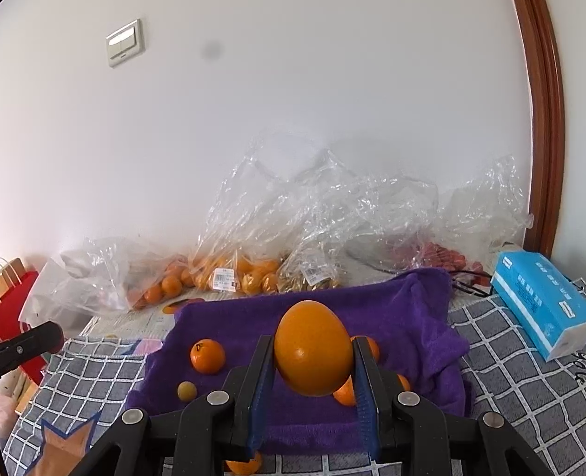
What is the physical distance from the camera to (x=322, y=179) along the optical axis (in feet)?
1.554

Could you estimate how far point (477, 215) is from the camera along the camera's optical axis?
40.8 centimetres

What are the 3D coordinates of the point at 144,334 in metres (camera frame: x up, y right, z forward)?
(-0.149, -0.246, 0.405)

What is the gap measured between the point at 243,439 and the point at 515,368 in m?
0.299

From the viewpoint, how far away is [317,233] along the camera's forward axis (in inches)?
16.58

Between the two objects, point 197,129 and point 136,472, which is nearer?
point 136,472

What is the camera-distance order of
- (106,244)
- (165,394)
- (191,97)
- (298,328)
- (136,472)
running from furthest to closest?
(191,97) → (106,244) → (165,394) → (298,328) → (136,472)

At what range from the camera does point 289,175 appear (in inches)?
19.67

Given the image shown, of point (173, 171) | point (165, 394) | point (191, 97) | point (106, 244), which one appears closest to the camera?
point (165, 394)

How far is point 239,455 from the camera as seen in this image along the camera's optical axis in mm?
60

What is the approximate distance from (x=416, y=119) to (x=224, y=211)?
1.206 ft

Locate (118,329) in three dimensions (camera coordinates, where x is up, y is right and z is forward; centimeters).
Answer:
(-15.1, -31.3, 42.2)

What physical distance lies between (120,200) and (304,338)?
600mm

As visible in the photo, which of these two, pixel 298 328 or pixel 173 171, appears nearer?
pixel 298 328

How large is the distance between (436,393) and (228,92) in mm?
532

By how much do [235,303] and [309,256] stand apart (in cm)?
12.7

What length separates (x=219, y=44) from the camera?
0.418m

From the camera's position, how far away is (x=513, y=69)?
36.8 centimetres

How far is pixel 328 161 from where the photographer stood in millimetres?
483

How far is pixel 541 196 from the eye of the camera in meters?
0.421

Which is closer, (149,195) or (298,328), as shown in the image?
(298,328)

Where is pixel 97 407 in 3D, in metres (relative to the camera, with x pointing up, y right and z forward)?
(-0.213, -0.269, 0.267)

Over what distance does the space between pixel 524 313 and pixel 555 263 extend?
0.325m
